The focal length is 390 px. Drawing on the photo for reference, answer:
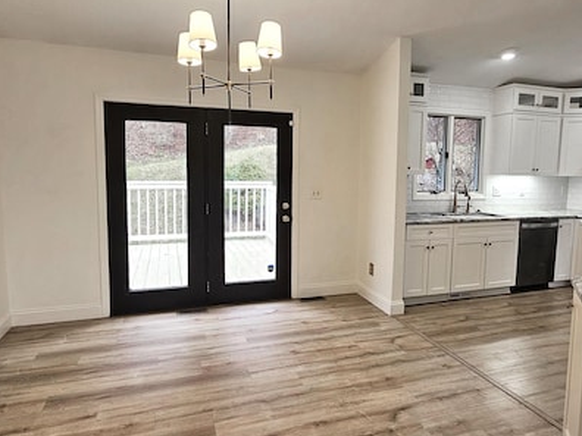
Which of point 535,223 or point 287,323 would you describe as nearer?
point 287,323

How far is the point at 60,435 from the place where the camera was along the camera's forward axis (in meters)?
2.22

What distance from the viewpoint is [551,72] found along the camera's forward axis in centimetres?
459

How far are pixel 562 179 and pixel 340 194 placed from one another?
343 centimetres

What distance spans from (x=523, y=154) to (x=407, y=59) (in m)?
2.29

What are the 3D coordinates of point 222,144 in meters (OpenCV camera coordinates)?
(-0.69, -0.75, 4.05)

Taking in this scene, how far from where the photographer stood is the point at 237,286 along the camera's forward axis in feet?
14.1

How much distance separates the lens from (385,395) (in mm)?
2514

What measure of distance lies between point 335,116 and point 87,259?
2.89m

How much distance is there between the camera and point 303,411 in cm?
237

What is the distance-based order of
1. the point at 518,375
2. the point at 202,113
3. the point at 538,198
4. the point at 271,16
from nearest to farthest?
the point at 518,375 < the point at 271,16 < the point at 202,113 < the point at 538,198

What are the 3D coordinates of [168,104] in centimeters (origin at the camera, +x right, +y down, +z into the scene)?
(-118, -110, 386)

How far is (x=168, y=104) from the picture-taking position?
3.86 metres

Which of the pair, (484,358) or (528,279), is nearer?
(484,358)

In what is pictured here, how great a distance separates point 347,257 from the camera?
15.1ft

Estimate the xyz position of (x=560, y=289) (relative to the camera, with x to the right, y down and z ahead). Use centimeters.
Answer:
(333, 88, 470)

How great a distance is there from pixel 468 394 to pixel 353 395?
74 cm

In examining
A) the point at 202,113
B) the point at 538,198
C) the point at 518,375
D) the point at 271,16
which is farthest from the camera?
the point at 538,198

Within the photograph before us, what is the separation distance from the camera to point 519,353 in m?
3.07

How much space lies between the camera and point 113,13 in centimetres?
318

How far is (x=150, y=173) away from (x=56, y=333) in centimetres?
161

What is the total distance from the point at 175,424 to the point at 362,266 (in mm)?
2759
